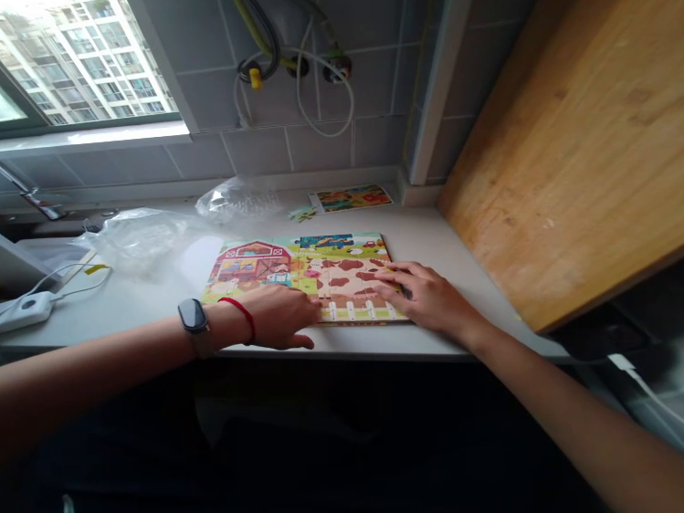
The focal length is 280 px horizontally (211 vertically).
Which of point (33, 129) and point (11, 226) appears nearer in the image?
point (33, 129)

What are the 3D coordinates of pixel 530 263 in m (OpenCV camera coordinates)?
(0.227, 0.006, 0.405)

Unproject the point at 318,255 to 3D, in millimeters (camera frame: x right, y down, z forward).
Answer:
(-46, -4, 521)

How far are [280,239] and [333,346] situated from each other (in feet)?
0.919

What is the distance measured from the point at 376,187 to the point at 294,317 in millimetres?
510

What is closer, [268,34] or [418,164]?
[268,34]

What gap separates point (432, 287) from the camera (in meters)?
0.400

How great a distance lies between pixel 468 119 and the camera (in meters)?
0.480

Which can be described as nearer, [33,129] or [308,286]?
[308,286]

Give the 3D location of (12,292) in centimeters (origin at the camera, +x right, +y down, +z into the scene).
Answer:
(-70.0, 10.9, 50.6)

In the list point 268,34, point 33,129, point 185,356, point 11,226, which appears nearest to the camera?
point 185,356

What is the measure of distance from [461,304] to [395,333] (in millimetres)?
95

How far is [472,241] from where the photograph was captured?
519 mm

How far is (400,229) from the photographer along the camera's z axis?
58.6 cm

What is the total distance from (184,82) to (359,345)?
2.268 feet

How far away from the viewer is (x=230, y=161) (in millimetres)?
647

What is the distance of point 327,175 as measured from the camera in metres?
0.697

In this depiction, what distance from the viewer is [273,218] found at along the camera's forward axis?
0.635 meters

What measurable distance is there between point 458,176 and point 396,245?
0.671 ft

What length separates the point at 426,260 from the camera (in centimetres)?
51.8

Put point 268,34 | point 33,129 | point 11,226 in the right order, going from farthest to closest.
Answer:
point 11,226
point 33,129
point 268,34

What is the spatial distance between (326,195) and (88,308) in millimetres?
582

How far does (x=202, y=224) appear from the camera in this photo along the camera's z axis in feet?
1.941
